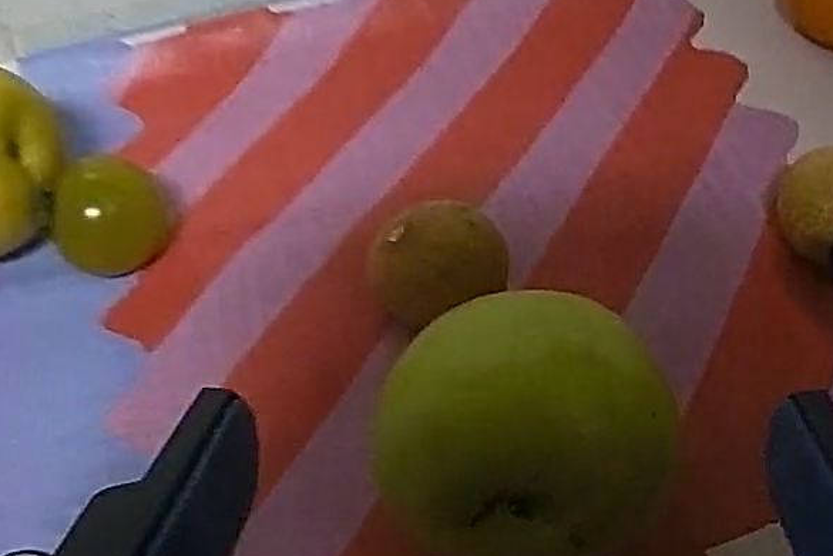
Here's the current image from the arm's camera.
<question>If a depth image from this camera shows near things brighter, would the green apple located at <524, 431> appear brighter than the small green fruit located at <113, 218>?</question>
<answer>Yes</answer>
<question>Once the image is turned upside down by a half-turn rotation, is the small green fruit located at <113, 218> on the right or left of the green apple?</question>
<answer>Right</answer>
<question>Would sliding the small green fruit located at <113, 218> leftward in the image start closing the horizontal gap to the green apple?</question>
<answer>No</answer>
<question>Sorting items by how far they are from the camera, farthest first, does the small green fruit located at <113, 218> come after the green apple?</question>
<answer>No</answer>
